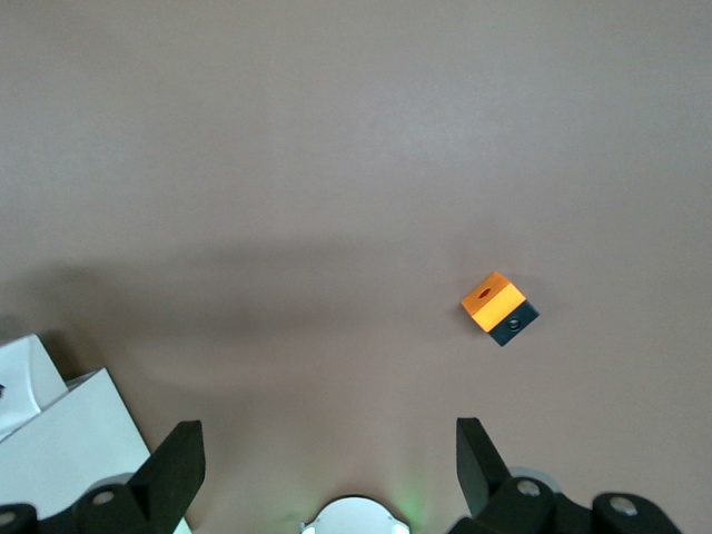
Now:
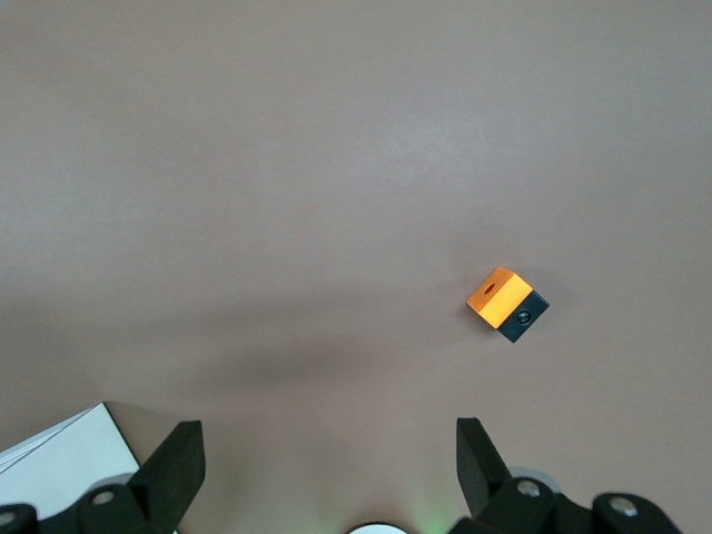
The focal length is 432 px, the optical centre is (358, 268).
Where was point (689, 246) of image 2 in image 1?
[676, 268]
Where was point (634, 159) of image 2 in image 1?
[636, 181]
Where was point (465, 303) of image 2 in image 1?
[460, 303]
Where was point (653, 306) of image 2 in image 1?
[635, 321]
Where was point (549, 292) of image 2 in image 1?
[539, 300]
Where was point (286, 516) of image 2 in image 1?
[273, 484]
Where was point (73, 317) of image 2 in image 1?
[80, 284]
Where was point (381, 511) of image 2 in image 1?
[361, 485]
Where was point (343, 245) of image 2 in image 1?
[348, 238]
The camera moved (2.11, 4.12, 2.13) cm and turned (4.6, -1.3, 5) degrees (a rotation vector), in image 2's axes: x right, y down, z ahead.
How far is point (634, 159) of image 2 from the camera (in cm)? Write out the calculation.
Same point in image 1: (636, 181)
Lens distortion: small
Corrected for the turn = (636, 181) rotated by (-4.6, 1.3, -5) degrees = (639, 191)
Shift in y = 191 - 159 = 32 px
Pixels from centre = 191 - 268 = -77 px
Depth = (focal length * move down - pixels from centre * move ahead) / shift = (432 * 4.12 - (-77) * 2.13) / 32 = (1779.84 - (-164.01)) / 32 = 1943.85 / 32 = 60.7 cm
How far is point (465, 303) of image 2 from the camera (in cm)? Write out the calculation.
Same point in image 1: (460, 303)
Lens distortion: small
Corrected for the turn = (460, 303) rotated by (-4.6, 1.3, -5) degrees = (476, 329)
Shift in y = 329 - 303 = 26 px
Pixels from centre = 329 - 268 = 61 px
Depth = (focal length * move down - pixels from centre * move ahead) / shift = (432 * 4.12 - 61 * 2.13) / 26 = (1779.84 - 129.93) / 26 = 1649.91 / 26 = 63.5 cm
